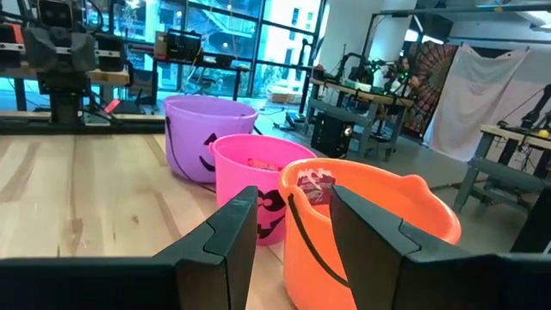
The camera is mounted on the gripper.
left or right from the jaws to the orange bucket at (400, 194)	right
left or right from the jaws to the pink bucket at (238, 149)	left
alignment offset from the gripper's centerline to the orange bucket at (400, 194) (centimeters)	right 13.1, then down 9.7
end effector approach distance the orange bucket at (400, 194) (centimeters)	18.4
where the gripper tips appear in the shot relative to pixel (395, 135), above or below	below
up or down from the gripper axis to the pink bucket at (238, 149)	down
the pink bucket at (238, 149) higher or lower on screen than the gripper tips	higher
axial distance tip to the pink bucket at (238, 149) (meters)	0.317
